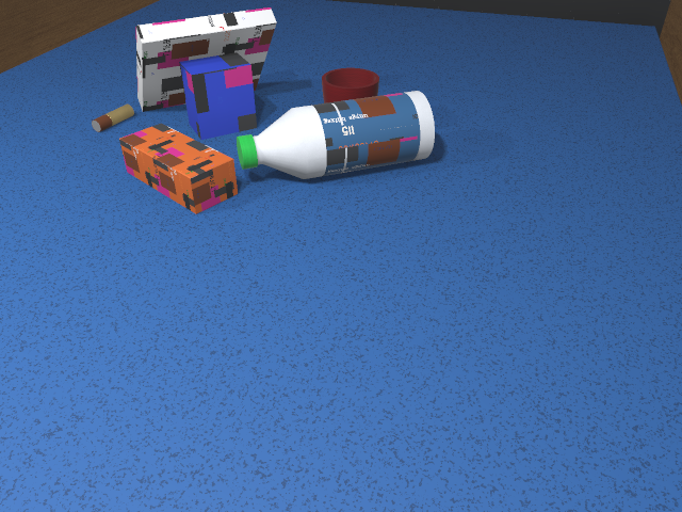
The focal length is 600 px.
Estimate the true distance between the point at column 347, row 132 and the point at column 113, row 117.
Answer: Approximately 291 millimeters.
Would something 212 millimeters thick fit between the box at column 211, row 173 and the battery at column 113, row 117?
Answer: No.
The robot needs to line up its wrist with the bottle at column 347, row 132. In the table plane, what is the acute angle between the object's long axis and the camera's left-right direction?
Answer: Approximately 19°.
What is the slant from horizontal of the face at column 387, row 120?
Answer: Approximately 47°.
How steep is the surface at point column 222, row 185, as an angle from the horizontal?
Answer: Approximately 90°.
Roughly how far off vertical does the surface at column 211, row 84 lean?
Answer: Approximately 0°.
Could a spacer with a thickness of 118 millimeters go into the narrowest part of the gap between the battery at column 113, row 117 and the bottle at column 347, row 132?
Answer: Yes.
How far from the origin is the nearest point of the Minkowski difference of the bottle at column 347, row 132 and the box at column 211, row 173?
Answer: Approximately 8 millimeters.
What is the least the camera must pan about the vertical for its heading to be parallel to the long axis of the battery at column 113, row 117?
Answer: Approximately 29°.
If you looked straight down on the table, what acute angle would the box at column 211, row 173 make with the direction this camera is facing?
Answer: Approximately 47°.
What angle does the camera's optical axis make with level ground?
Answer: Approximately 37°.
